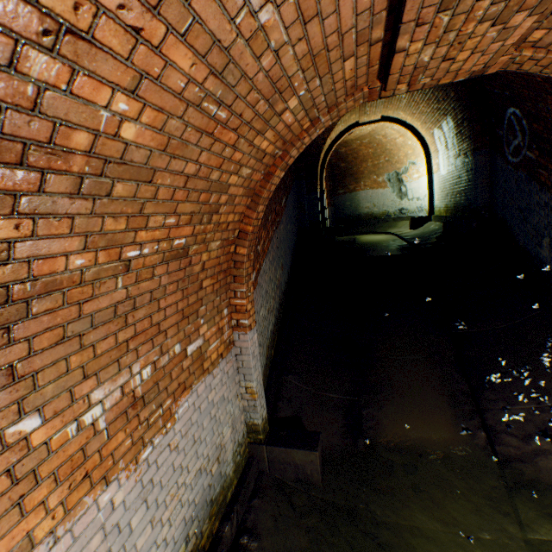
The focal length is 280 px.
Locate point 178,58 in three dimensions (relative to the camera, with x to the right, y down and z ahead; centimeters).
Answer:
(-40, -88, 112)

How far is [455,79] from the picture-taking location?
8.13 ft

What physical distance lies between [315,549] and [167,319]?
3.08 metres

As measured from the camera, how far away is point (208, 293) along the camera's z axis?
9.18 ft

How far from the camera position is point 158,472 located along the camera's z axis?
83.4 inches

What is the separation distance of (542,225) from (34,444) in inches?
268

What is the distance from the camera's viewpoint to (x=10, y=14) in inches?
27.0

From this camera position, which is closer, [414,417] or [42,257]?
[42,257]

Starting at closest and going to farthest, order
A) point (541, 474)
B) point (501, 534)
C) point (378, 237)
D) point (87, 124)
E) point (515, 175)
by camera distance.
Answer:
point (87, 124) < point (501, 534) < point (541, 474) < point (515, 175) < point (378, 237)

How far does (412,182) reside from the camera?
13.1m

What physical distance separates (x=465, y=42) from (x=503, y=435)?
449 cm

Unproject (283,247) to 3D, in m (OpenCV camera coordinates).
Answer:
(0.16, -0.61, 6.04)

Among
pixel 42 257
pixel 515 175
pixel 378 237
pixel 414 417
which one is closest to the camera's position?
pixel 42 257

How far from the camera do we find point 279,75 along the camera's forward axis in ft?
5.50

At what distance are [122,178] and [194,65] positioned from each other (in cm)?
61

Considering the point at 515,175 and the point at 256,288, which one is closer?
the point at 256,288

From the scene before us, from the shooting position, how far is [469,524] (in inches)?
126

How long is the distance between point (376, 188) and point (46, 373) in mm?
16412

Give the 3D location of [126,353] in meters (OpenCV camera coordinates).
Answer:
(-0.99, 0.51, 1.82)

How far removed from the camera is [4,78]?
76 centimetres

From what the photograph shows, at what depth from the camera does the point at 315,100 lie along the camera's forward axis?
7.43ft

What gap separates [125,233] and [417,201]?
1410 centimetres

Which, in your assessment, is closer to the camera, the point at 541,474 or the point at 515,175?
the point at 541,474
